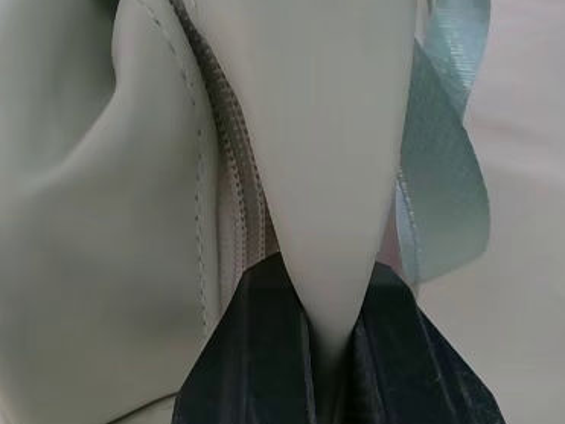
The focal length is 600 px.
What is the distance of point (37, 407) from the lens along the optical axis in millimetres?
103

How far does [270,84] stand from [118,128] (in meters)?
0.03

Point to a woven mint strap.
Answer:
(445,151)

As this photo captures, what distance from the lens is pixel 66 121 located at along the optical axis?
0.09m

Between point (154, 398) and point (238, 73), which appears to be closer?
point (238, 73)

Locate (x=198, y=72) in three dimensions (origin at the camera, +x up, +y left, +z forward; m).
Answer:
(0.020, 0.012, 0.086)

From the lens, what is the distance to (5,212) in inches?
3.31

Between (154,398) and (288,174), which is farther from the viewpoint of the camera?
(154,398)

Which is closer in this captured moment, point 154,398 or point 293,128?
point 293,128

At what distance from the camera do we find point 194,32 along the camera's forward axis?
0.280 ft

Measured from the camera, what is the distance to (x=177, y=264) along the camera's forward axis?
0.10 metres

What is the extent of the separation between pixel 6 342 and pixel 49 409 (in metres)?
0.02

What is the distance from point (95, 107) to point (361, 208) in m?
0.04

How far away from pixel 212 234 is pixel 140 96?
0.081ft

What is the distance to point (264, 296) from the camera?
7.4 cm

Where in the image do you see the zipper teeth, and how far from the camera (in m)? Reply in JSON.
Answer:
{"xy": [233, 168], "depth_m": 0.091}

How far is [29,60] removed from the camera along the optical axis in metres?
0.09

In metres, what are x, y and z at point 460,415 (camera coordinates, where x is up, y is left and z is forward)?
(-0.022, -0.019, 0.063)

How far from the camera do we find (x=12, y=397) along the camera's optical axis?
3.93 inches
